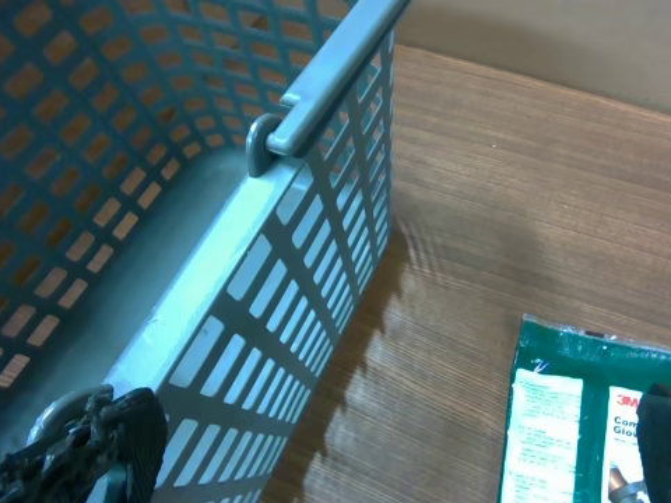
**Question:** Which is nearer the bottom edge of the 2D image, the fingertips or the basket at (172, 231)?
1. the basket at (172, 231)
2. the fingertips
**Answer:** 2. the fingertips

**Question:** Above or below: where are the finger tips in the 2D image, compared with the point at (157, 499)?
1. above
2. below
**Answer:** 1. above

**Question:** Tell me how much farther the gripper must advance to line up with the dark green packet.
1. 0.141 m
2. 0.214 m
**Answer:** 2. 0.214 m

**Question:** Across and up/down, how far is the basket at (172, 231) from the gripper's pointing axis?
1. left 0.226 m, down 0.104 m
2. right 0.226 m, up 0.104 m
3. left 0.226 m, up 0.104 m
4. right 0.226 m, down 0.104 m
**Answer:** 1. left 0.226 m, down 0.104 m

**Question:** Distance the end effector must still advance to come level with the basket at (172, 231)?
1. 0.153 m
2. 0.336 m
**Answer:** 2. 0.336 m

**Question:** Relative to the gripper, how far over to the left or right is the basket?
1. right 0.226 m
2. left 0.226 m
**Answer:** 2. left 0.226 m

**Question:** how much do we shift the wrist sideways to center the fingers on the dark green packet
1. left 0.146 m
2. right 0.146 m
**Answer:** 2. right 0.146 m

